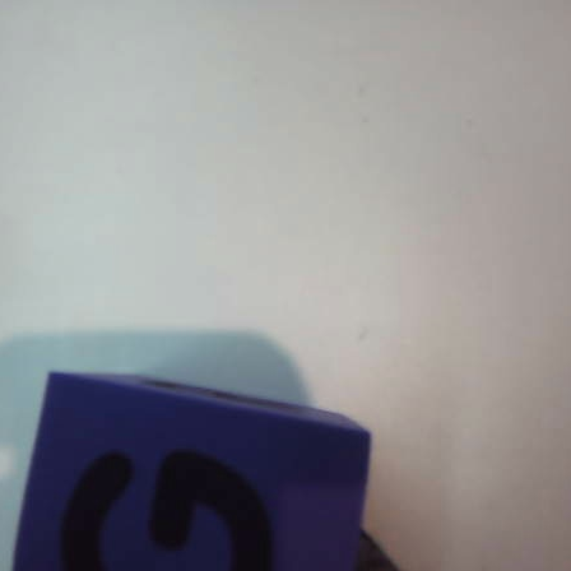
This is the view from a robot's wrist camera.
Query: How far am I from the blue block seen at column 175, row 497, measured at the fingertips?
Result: 15 millimeters.
